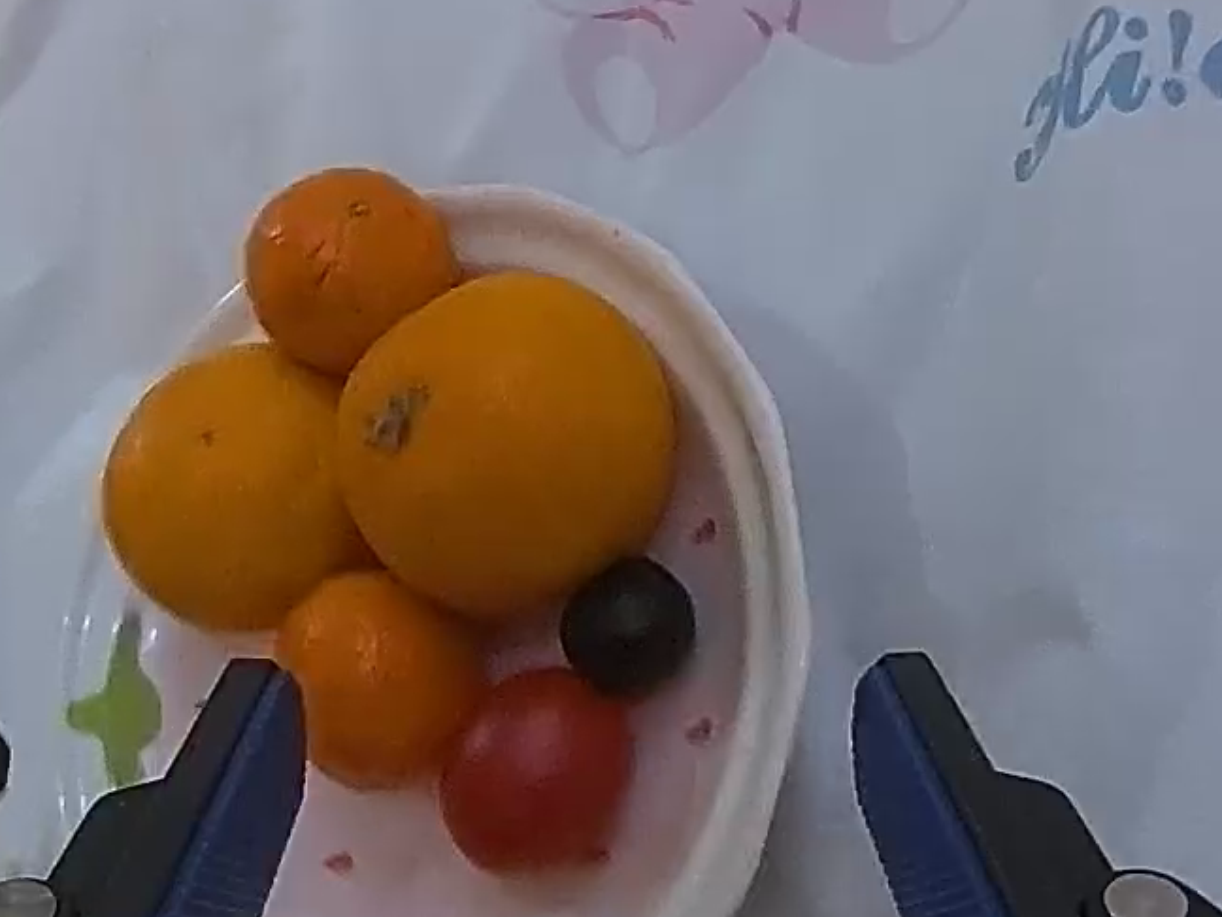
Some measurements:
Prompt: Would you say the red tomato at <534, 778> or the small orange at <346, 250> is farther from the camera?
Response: the small orange

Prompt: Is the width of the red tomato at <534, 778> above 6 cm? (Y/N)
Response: N

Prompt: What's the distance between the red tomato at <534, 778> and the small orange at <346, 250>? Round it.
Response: 11 cm

